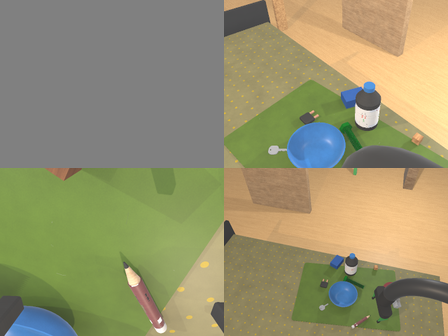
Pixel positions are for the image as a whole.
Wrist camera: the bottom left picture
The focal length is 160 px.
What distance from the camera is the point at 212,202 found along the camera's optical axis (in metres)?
0.11

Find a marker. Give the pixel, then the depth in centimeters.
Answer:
(145,299), 15.8 centimeters

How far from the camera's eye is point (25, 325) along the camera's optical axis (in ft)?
0.50

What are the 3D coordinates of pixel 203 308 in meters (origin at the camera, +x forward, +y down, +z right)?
(0.181, 0.065, 0.106)

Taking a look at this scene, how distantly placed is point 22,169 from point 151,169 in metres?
0.09

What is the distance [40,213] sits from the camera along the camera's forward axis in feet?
0.43

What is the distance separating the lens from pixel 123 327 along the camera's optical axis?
8.55 inches

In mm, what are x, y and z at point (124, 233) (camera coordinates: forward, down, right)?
(134, -16, 10)

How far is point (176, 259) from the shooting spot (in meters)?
0.14

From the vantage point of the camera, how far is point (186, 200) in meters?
0.11

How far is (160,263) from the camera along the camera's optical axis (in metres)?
0.15

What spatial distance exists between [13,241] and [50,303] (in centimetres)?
9.0

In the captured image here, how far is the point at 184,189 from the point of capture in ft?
0.36

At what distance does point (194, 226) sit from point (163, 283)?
6.7 centimetres
